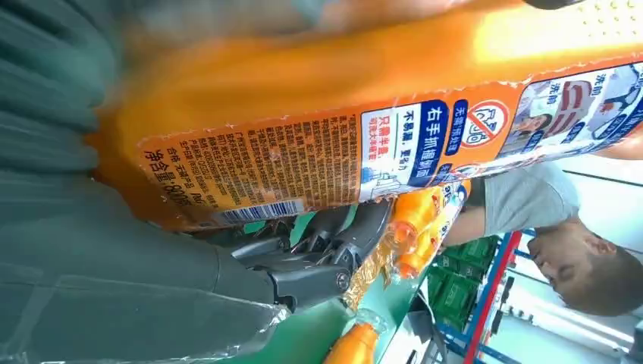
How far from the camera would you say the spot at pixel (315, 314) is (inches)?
18.7 in
